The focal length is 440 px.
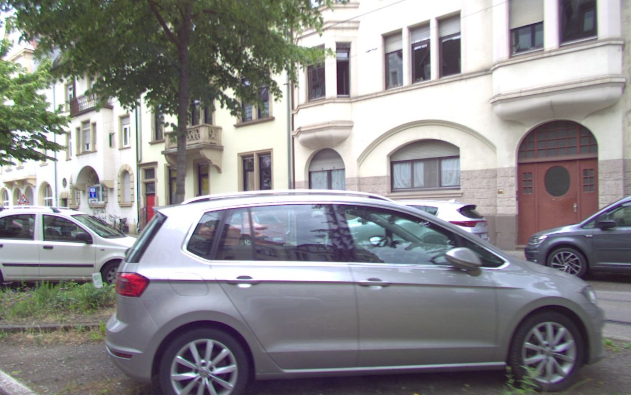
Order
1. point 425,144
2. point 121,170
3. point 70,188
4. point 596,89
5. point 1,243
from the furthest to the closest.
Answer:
point 70,188 → point 121,170 → point 425,144 → point 596,89 → point 1,243

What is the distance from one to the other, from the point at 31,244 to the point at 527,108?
1275 cm

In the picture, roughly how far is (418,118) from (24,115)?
12518 millimetres

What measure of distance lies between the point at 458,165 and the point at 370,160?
311 centimetres

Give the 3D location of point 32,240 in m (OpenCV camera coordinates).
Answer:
(-5.09, 0.75, 7.35)

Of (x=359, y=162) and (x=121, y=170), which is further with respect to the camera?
(x=121, y=170)

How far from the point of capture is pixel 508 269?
346 centimetres

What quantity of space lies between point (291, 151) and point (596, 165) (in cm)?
1072

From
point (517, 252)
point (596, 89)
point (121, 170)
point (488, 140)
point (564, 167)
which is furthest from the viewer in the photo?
point (121, 170)

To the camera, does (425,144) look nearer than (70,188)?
Yes

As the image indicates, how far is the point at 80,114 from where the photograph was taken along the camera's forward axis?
94.4 feet

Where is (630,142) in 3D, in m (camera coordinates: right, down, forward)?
(8.11, -1.38, 12.18)

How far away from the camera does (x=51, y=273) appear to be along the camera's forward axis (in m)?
7.34

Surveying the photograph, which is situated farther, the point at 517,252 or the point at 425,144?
the point at 425,144

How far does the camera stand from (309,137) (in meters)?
17.4

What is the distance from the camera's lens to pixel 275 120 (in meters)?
19.4

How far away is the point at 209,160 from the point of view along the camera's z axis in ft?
68.6

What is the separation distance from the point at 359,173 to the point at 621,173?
7.80 m

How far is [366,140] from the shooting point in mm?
16432

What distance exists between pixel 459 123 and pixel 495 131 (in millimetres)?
1115

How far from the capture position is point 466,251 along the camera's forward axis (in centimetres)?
330

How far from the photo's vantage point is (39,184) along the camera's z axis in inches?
1375

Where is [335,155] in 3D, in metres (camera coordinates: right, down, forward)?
(0.79, -1.63, 17.59)
